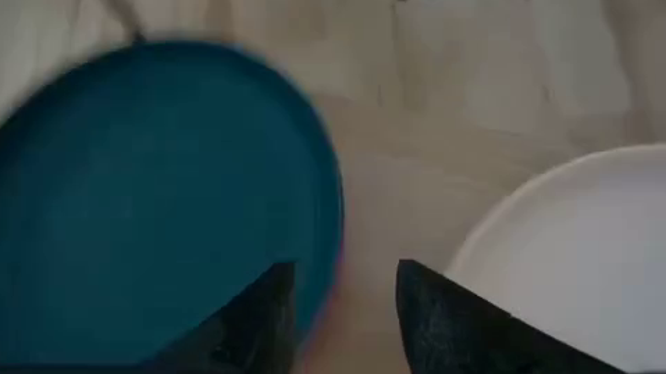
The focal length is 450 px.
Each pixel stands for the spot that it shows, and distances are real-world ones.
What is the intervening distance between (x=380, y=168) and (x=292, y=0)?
5.84 inches

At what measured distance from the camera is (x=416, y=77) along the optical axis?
0.909ft

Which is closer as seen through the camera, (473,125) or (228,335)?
(228,335)

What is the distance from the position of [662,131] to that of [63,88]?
317mm

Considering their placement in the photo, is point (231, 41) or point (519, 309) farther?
point (231, 41)

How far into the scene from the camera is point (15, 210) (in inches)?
8.43

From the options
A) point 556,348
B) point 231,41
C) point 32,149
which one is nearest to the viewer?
point 556,348

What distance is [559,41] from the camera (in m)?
0.275

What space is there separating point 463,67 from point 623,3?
10.2 centimetres

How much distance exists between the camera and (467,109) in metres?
0.265

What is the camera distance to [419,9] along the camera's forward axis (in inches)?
11.80

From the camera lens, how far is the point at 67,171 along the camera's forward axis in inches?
8.69

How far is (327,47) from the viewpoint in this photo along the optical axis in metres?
0.295

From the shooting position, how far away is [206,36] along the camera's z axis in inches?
12.28

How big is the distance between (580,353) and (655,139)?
0.232 meters

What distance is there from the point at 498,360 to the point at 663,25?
0.956 feet

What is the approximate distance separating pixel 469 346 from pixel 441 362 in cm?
1.2

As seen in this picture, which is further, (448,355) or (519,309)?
(519,309)

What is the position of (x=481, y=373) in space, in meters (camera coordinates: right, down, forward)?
(0.022, 0.027, 0.066)

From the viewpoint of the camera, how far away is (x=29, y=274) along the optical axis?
0.202 m

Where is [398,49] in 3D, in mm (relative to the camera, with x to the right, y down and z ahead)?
(41, -86, 289)

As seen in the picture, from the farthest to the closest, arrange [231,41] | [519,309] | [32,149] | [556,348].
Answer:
[231,41] → [32,149] → [519,309] → [556,348]

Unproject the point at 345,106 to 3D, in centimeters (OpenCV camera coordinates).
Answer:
(0.7, -4.8, 27.0)
